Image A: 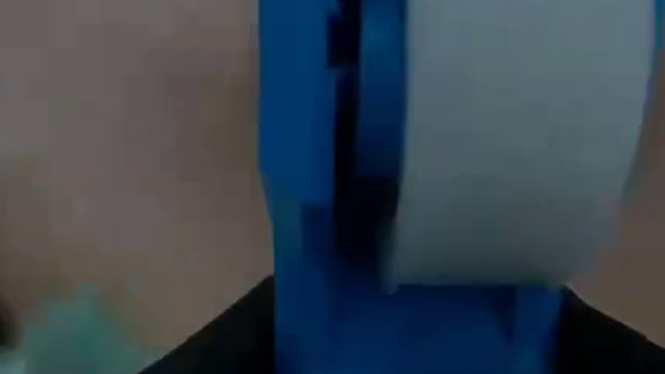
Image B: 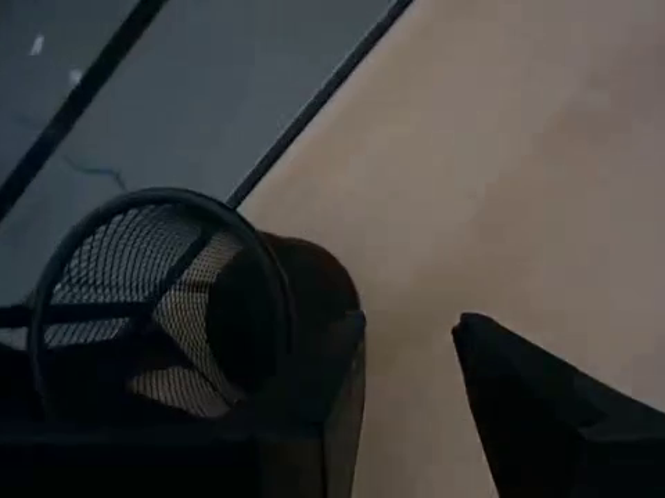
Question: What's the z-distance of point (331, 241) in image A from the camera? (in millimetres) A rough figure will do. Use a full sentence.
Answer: Measured from the camera, point (331, 241) in image A is 66mm away.

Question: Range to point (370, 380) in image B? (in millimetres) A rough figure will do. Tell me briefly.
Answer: The camera depth at point (370, 380) in image B is 213mm.

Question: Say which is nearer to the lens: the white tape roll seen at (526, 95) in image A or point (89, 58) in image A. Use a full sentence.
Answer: Of the white tape roll seen at (526, 95) in image A and point (89, 58) in image A, the one in front from the camera's view is the white tape roll seen at (526, 95) in image A.

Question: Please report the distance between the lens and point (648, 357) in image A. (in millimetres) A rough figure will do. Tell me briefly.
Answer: Point (648, 357) in image A sits 64mm from the camera.

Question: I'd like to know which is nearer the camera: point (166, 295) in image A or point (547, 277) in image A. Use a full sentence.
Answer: Weighing point (166, 295) in image A against point (547, 277) in image A for camera distance, the nearer is point (547, 277) in image A.

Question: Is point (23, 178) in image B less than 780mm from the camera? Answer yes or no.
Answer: no

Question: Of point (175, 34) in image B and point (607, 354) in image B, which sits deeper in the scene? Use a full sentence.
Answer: For point (175, 34) in image B versus point (607, 354) in image B, the deeper object is point (175, 34) in image B.

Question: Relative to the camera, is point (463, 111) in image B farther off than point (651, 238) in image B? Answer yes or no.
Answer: yes

